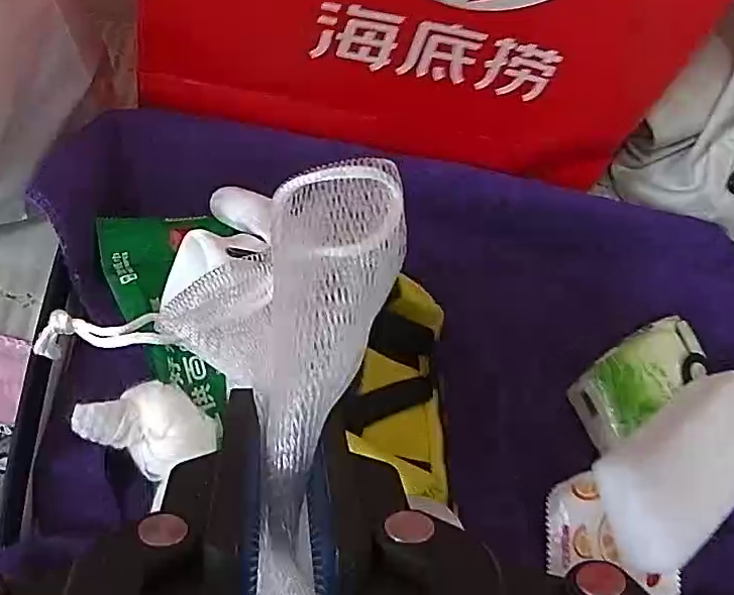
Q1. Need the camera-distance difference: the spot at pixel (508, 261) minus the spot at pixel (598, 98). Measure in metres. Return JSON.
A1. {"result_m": 0.043}

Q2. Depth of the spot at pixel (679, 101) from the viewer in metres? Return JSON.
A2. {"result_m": 0.283}

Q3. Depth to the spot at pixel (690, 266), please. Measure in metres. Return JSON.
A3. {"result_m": 0.304}

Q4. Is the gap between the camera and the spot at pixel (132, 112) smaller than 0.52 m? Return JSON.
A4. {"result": true}

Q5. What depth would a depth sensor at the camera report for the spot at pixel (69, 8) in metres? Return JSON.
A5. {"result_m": 0.200}

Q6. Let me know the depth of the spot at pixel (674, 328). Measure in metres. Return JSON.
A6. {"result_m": 0.274}

